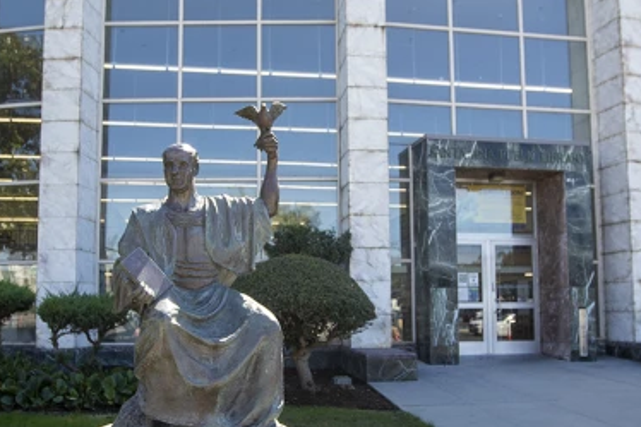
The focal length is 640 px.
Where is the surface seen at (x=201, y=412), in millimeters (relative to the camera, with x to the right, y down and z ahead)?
(-788, 1317, 4112)

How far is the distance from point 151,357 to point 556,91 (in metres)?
15.4

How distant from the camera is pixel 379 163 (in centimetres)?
1416

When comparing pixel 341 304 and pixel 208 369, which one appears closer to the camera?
pixel 208 369

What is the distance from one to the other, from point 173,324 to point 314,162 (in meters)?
11.8

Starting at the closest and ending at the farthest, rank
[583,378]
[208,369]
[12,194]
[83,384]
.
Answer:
1. [208,369]
2. [83,384]
3. [583,378]
4. [12,194]

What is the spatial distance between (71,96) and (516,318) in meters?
11.6

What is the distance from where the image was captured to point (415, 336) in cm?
1516

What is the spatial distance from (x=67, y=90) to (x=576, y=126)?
1237 centimetres

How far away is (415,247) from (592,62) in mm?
6778

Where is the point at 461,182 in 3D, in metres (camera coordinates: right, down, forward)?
(3.49, -0.71, 16.15)

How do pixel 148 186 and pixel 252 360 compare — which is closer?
pixel 252 360

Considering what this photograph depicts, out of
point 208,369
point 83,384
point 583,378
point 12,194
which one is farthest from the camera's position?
point 12,194

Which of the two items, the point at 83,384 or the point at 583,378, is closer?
the point at 83,384

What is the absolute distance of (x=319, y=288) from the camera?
10115 mm

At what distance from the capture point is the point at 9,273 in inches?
569

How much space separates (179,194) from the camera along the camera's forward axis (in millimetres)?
4783

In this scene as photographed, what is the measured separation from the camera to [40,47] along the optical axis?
15.5 m

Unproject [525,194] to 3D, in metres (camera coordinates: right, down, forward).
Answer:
(5.14, -0.42, 16.42)

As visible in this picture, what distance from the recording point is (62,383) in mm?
9319

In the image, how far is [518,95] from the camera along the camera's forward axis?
1687 centimetres

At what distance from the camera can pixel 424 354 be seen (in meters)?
14.4

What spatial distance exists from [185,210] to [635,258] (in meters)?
13.1
